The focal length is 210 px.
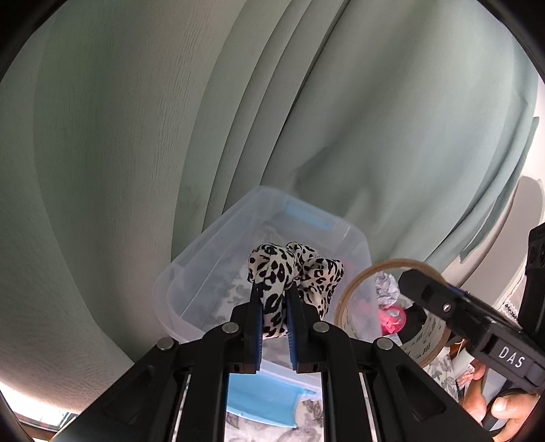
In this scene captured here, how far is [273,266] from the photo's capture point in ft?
0.34

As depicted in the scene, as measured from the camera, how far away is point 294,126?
37.6 centimetres

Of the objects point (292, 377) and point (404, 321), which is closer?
point (292, 377)

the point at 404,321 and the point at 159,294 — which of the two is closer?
the point at 159,294

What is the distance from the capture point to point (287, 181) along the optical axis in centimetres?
45.9

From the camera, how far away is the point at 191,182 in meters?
0.26

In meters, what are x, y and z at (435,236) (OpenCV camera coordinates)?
(0.393, 0.005, 0.389)

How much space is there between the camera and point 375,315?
0.19 m

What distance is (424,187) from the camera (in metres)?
0.36

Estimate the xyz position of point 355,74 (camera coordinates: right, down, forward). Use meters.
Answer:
(0.162, -0.306, 0.291)

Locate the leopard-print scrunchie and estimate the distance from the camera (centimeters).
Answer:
(290, 275), 11.0 centimeters

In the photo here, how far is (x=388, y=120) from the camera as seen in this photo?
1.038 ft

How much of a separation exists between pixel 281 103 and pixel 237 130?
0.302ft

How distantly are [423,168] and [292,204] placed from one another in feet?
0.98

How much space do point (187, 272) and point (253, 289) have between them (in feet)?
0.33

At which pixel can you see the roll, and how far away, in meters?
(388, 313), 0.366 meters

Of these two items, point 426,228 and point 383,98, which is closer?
point 383,98

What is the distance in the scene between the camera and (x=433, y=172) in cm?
33.6

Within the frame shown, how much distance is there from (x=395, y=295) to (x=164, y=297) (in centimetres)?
43.1
